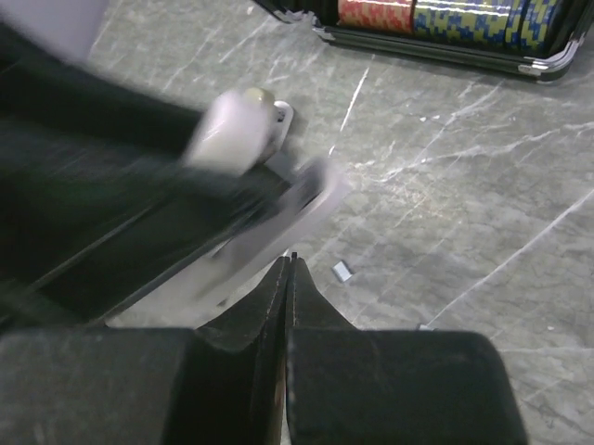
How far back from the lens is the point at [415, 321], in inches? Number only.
11.1
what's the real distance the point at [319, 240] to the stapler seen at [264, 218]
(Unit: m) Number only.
0.216
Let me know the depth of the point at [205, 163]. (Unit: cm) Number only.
11.0
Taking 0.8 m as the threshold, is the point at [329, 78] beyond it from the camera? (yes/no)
No.
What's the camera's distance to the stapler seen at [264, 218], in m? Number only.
0.120
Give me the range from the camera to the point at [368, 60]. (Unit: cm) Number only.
33.5
